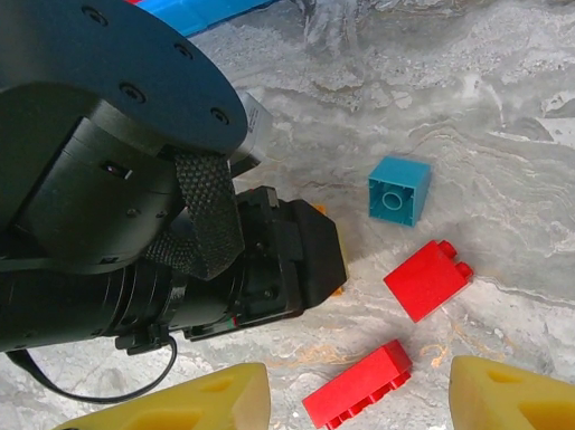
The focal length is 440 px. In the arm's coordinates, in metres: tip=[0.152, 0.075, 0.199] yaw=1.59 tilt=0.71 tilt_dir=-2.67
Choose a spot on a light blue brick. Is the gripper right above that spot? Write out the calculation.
Light blue brick: at (398, 180)
Going straight down, the gripper lands at: (465, 323)
Gap right in the picture ≈ -0.030 m
Gap up in the picture ≈ 0.088 m
Picture right, in the arm's axes = (cos(yaw), sin(yaw)) = (cos(1.59), sin(1.59)) = (-0.019, 1.000)
Picture up, in the arm's axes = (-sin(yaw), cos(yaw)) = (-1.000, -0.019)
Move = gap right × picture right + gap up × picture up = -0.030 × (-0.019, 1.000) + 0.088 × (-1.000, -0.019) = (-0.087, -0.032) m
New position = tip + move = (0.152, 0.075) + (-0.087, -0.032) = (0.065, 0.043) m
Distance to move = √((-0.087)² + (-0.032)²) = 0.093 m
Lined up (within 0.02 m)? 0.093 ≥ 0.02, so no
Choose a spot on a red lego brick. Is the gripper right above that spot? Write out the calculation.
Red lego brick: at (380, 371)
Going straight down, the gripper lands at: (465, 323)
Gap right in the picture ≈ -0.045 m
Gap up in the picture ≈ -0.024 m
Picture right, in the arm's axes = (cos(yaw), sin(yaw)) = (cos(1.59), sin(1.59)) = (-0.019, 1.000)
Picture up, in the arm's axes = (-sin(yaw), cos(yaw)) = (-1.000, -0.019)
Move = gap right × picture right + gap up × picture up = -0.045 × (-0.019, 1.000) + (-0.024) × (-1.000, -0.019) = (0.025, -0.045) m
New position = tip + move = (0.152, 0.075) + (0.025, -0.045) = (0.177, 0.030) m
Distance to move = √(0.025² + (-0.045)²) = 0.051 m
Lined up (within 0.02 m)? 0.051 ≥ 0.02, so no
